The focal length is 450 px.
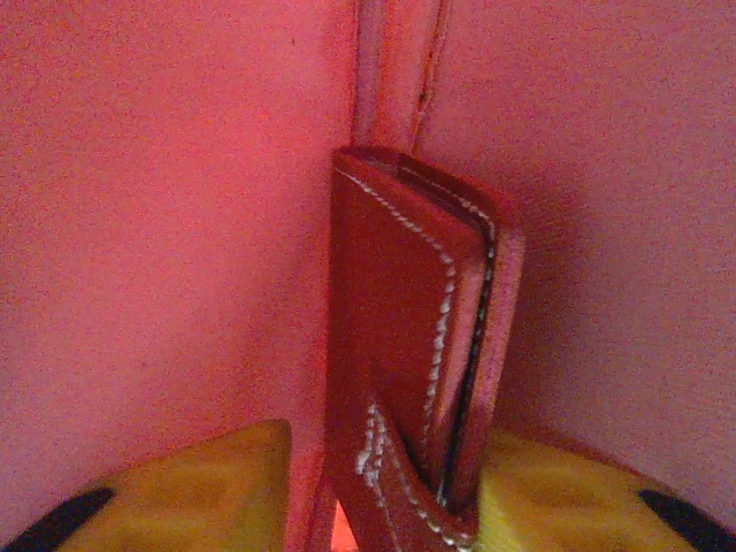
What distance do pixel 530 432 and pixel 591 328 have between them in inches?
0.99

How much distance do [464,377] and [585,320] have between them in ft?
0.08

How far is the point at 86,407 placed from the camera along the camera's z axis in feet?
0.21

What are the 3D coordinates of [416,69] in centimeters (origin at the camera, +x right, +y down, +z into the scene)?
(0.9, -4.1, 9.1)

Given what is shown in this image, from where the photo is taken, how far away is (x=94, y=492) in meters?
0.06

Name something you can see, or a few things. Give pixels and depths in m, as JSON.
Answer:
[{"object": "red stitched wallet", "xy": [403, 346], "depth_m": 0.072}]

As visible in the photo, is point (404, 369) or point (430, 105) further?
point (430, 105)

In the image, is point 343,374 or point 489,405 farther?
point 343,374

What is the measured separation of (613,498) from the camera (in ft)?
0.20

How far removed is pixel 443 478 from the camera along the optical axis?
0.222ft

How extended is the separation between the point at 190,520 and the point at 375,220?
0.169 feet

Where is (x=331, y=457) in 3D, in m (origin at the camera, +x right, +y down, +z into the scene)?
(-0.009, 0.043, 0.104)

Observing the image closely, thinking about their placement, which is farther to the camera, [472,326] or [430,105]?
[430,105]

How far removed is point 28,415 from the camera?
0.06 m

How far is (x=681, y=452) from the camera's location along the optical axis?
0.07 meters

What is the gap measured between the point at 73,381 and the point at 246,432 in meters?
0.03

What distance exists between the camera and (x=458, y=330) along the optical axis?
6.1cm

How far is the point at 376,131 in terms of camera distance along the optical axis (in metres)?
0.10
